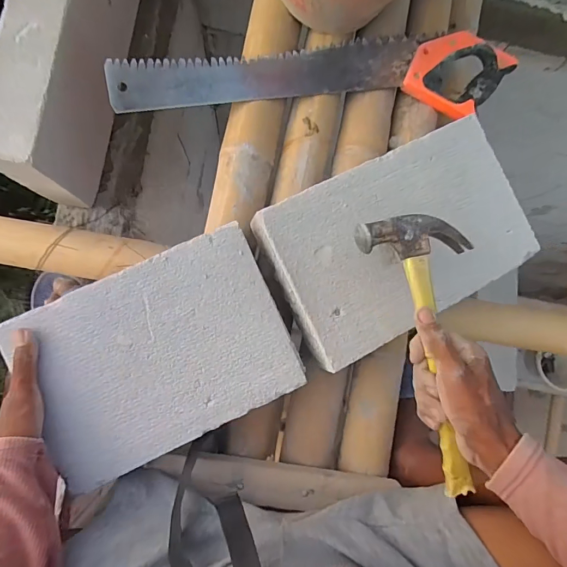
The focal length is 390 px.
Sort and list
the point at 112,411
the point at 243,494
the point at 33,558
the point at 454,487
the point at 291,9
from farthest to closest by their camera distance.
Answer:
the point at 291,9 > the point at 243,494 > the point at 112,411 > the point at 454,487 > the point at 33,558

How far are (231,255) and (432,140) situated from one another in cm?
28.4

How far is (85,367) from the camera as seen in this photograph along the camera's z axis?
0.415 metres

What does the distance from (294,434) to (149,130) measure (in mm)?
649

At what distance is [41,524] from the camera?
34.8 cm

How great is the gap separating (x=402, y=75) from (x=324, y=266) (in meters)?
0.318

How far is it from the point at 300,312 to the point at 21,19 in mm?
487

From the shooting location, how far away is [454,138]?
1.594 feet

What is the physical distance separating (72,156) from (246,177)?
0.269m

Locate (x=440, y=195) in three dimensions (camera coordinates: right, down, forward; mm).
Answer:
(191, -107, 480)

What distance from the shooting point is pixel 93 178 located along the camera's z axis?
0.646 m

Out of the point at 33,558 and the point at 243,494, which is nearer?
the point at 33,558

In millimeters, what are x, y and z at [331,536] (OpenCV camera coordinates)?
(47, 247, 385)

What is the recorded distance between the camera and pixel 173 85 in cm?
50.2

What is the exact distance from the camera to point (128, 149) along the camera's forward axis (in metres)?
0.701

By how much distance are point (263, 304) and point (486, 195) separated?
1.005 feet

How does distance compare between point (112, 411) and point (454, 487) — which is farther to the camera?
point (112, 411)

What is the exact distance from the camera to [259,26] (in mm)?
529

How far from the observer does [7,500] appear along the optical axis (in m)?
0.342

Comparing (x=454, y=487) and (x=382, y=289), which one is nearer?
(x=454, y=487)

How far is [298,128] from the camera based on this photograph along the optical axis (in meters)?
0.534

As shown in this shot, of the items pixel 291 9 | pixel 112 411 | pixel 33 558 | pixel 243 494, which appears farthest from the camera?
pixel 291 9

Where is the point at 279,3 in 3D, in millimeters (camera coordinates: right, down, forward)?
(-5, -371, 522)
